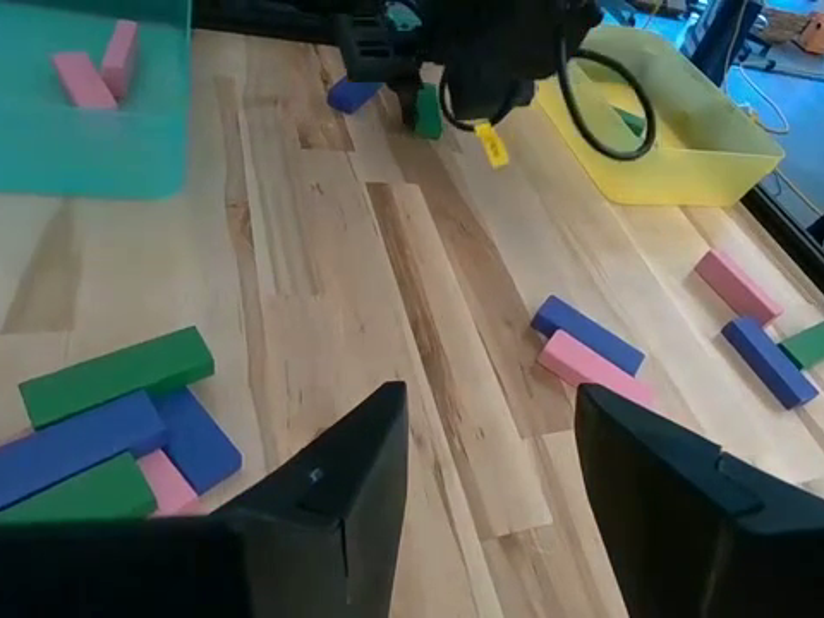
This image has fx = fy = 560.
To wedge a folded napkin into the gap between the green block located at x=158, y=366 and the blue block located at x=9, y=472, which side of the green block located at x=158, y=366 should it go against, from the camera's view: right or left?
left
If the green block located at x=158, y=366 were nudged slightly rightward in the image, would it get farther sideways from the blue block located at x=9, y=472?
yes
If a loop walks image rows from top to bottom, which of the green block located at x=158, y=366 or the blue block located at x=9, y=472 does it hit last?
the blue block
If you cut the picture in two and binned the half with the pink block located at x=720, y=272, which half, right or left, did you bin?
right
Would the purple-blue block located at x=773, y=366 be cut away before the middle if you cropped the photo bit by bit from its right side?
yes
